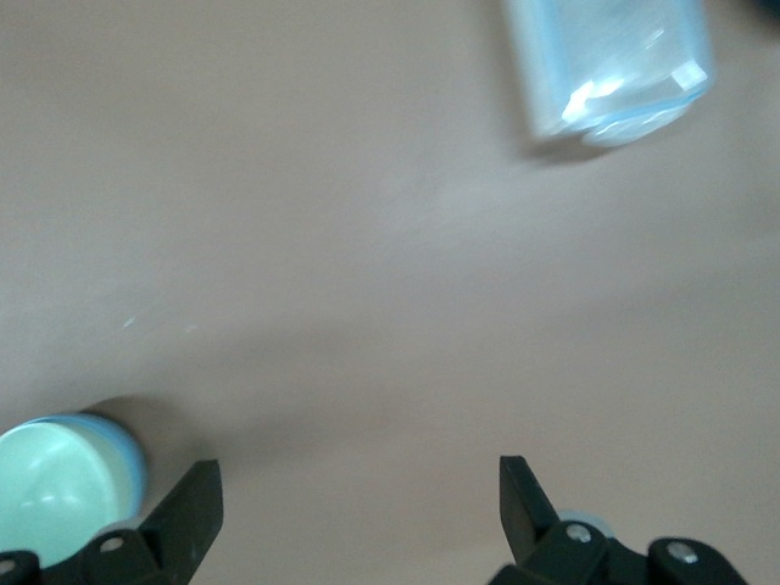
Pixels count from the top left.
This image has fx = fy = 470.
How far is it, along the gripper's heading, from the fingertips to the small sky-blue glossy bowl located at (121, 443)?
9.7 inches

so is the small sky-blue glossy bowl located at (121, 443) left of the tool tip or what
Yep

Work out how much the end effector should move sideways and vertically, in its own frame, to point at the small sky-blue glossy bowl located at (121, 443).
Left 9.1 inches and down 4.0 inches

